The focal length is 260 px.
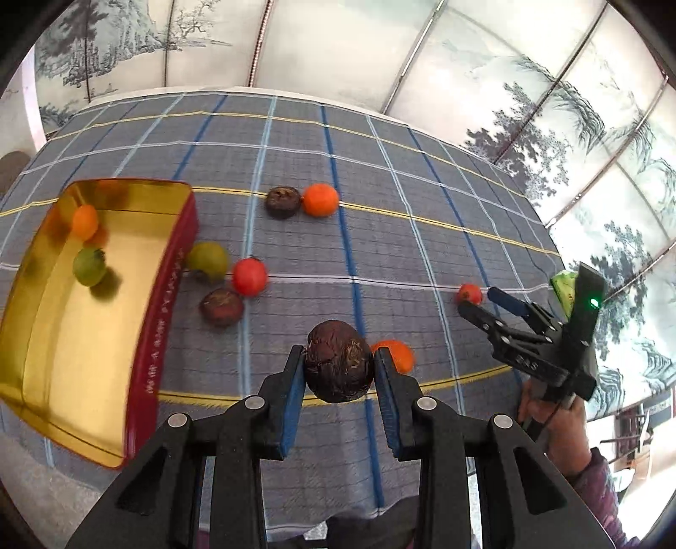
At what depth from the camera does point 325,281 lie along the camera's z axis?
24.7 centimetres

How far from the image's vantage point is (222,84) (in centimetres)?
67.1

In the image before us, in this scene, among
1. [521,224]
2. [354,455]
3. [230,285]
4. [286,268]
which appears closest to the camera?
[354,455]

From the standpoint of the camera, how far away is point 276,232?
25.7cm

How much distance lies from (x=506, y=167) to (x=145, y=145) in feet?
3.890

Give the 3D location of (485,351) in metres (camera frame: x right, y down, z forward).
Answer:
(0.175, 0.078, 0.268)

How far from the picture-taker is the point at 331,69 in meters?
0.643

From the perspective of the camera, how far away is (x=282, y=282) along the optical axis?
0.761 feet

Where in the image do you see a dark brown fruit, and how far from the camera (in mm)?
(339, 366), 103 mm

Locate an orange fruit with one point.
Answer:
(85, 221)

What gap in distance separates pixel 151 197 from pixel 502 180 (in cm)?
79.9

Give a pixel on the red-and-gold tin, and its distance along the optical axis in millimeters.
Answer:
(161, 304), 158 millimeters

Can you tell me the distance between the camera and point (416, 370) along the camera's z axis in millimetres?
230

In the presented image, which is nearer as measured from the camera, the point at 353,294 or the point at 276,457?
the point at 276,457

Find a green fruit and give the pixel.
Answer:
(89, 266)

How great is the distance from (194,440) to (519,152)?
120.5cm

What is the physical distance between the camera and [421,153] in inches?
18.50

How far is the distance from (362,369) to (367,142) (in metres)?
0.433

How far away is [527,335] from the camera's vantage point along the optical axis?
19.0 cm

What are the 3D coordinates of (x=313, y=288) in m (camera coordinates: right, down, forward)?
(-0.023, 0.002, 0.239)

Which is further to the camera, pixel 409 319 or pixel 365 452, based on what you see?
pixel 409 319
